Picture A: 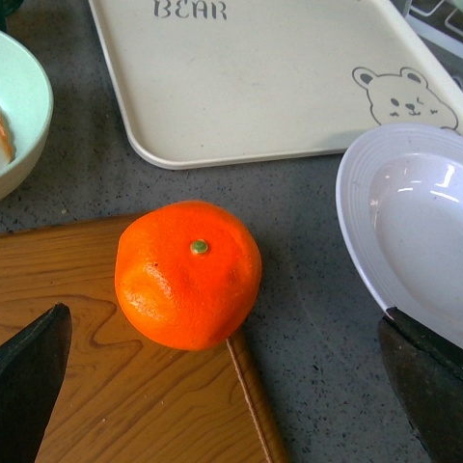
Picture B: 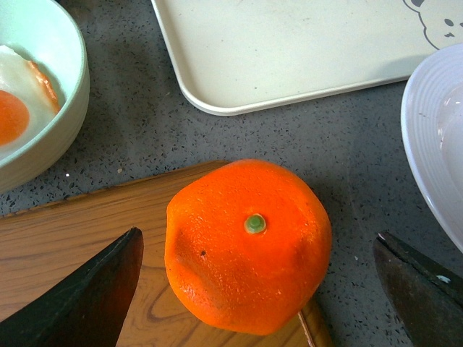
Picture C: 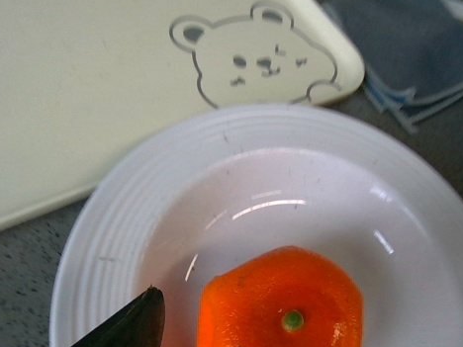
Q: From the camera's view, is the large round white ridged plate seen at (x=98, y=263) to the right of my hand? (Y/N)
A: N
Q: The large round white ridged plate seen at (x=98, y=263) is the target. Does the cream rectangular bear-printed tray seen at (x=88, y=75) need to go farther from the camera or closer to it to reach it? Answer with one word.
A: Closer
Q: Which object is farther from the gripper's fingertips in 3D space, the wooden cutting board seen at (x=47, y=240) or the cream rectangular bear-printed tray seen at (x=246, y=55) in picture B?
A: The cream rectangular bear-printed tray
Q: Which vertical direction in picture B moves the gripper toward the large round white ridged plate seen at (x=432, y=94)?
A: Up
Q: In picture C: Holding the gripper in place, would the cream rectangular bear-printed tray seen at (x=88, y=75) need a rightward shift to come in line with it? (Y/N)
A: Y
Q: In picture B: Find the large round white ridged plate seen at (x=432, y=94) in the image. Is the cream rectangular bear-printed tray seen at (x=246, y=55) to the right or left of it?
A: Left
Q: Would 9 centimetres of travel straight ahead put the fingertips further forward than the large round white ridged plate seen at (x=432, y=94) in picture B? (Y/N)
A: N
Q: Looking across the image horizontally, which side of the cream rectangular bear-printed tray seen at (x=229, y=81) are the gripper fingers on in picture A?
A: Left
